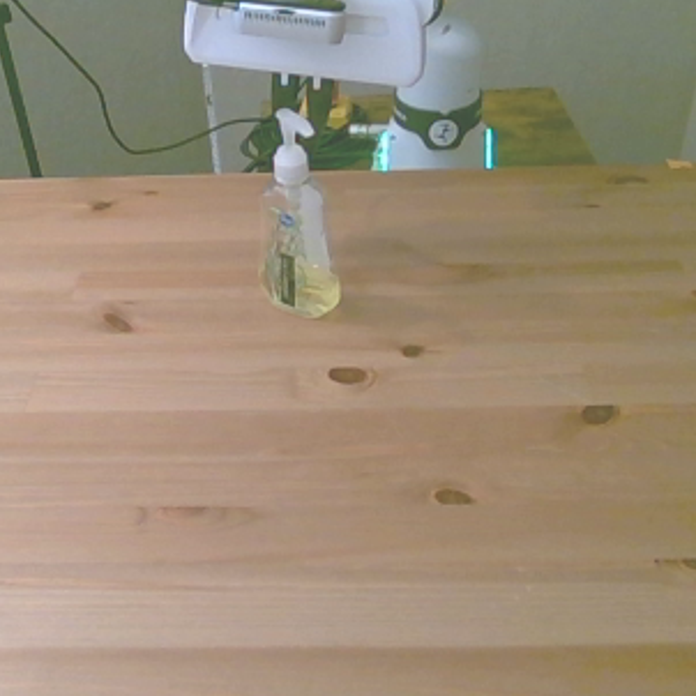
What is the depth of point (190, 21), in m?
0.741
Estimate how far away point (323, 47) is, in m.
0.727
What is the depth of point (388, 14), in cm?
70.4
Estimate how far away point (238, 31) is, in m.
0.739
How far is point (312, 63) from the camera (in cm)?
73.5
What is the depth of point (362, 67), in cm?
72.7
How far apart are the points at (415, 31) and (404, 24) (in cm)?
1.0
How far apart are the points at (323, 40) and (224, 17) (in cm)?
8.4
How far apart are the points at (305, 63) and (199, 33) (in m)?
0.092
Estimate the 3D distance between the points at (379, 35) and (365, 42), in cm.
1.2
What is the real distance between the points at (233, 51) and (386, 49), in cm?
12.6
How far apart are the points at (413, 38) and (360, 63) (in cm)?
4.7
